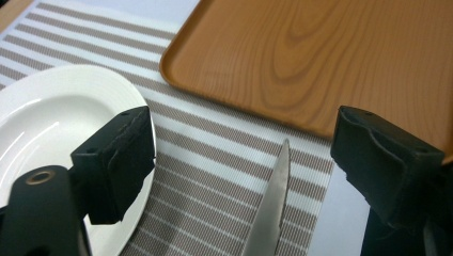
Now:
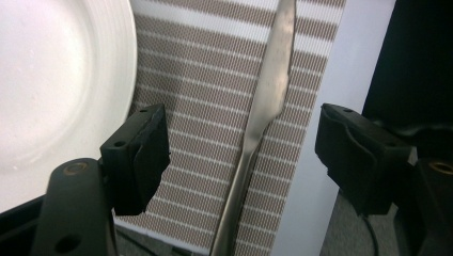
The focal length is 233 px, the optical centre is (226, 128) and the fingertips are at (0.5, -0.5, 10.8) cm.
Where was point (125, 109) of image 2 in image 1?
[122, 244]
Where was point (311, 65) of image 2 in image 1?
[302, 221]
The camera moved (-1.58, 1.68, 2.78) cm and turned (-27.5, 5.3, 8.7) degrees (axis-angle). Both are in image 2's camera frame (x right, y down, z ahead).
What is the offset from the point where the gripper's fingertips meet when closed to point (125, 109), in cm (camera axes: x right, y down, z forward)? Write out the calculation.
Match in image 1: (122, 244)
Lens distortion: small, but the shift is too small to rely on once the turn is undone
Depth by eye ≈ 13.6 cm
Right of the camera = (x − centre x) × depth / focal length = (125 − 226) × 13.6 / 233 = -5.9 cm
Down from the camera = (y − centre y) × depth / focal length = (109 − 128) × 13.6 / 233 = -1.1 cm
From the fingertips = (right, down, depth) − fingertips = (-5.9, -1.1, 13.6) − (0.5, -0.5, 10.8) = (-6.4, -0.6, 2.8) cm
Is that point where the fingertips would close? no
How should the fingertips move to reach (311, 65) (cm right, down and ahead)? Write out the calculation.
Match in image 1: (302, 221)
Lens distortion: small
Without the rotation = (302, 221) rotated by (27.5, -5.3, -8.7) degrees = (279, 94)
Shift in x = 279 − 311 = -32 px
Pixels from centre = 279 − 226 = 53 px
Depth = (focal length × move right − pixels from centre × move ahead) / shift = (233 × (-1.58) − 53 × 2.78) / (-32) = (-368.14 − 147.34) / (-32) = -515.48 / (-32) = 16.1 cm
Right of the camera = (x − centre x) × depth / focal length = (311 − 226) × 16.1 / 233 = 5.9 cm
Down from the camera = (y − centre y) × depth / focal length = (65 − 128) × 16.1 / 233 = -4.4 cm
From the fingertips = (right, down, depth) − fingertips = (5.9, -4.4, 16.1) − (0.5, -0.5, 10.8) = (5.4, -3.9, 5.3) cm
Is that point where the fingertips would close? no
